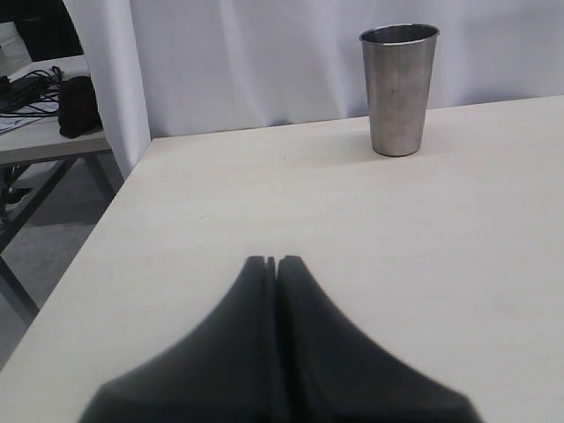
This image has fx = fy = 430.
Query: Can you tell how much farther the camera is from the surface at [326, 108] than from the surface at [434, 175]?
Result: around 16.3 centimeters
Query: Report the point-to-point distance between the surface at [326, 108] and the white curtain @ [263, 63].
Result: around 11.8 centimeters
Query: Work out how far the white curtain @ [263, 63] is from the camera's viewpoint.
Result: around 62.6 centimeters
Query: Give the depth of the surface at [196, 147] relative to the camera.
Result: around 66.7 centimeters
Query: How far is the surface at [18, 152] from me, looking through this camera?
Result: around 78.6 centimeters
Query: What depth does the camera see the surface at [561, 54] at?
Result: around 62.5 centimeters
